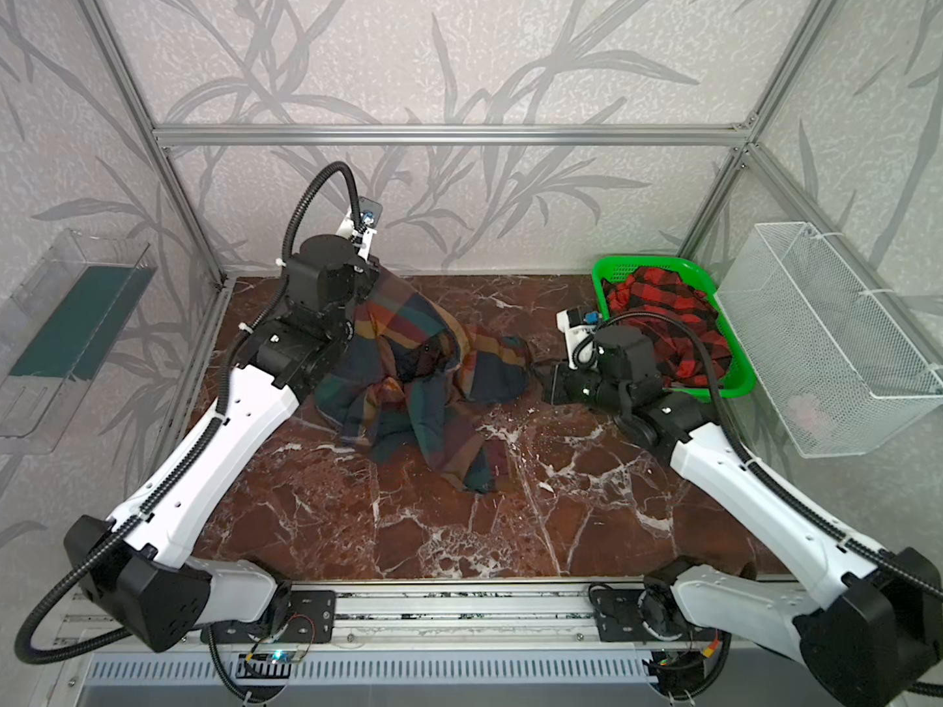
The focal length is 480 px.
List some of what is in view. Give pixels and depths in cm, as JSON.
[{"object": "pink object in basket", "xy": [805, 410], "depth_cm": 75.6}, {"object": "white wire mesh basket", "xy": [821, 373], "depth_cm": 80.7}]
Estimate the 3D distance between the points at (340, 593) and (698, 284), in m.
1.002
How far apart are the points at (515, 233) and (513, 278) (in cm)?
11.7
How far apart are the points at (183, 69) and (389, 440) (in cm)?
79.4
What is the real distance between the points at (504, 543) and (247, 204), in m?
0.906
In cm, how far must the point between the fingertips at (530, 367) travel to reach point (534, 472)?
23.7
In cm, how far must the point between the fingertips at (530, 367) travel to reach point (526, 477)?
24.1
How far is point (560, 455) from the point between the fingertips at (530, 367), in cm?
24.6
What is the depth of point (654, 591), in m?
0.669
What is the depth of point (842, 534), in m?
0.432
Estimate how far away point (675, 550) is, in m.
0.828
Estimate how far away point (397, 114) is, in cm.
96.2
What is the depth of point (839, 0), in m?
0.773
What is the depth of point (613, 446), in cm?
95.2
